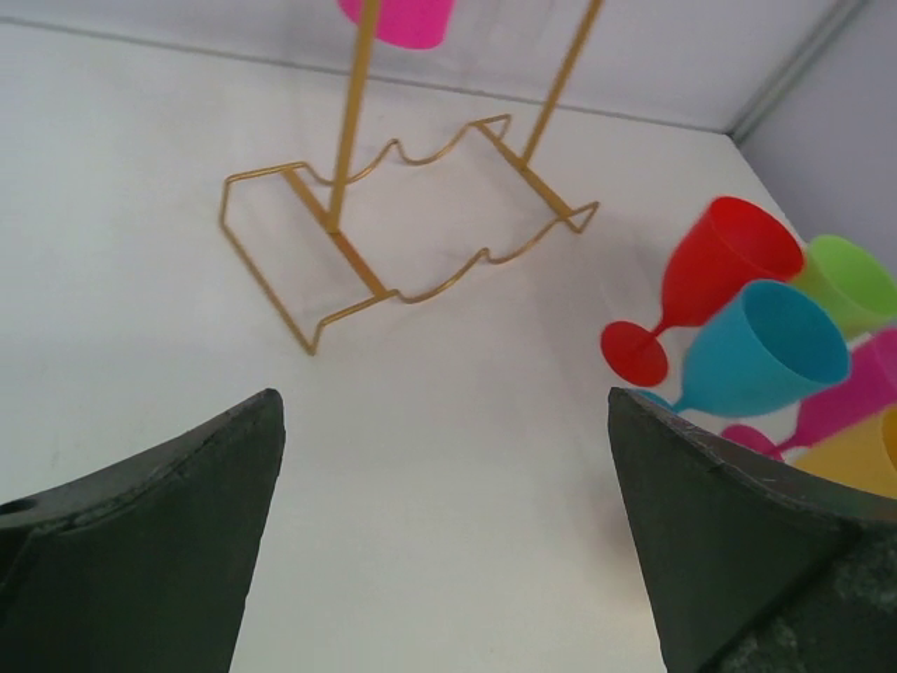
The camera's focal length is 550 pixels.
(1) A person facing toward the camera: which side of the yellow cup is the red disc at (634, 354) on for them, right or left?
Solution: Right
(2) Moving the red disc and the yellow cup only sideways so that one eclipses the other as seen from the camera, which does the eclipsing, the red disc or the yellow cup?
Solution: The yellow cup
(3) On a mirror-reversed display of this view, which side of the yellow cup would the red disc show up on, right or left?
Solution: Right
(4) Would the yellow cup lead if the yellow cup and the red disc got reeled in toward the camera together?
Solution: Yes
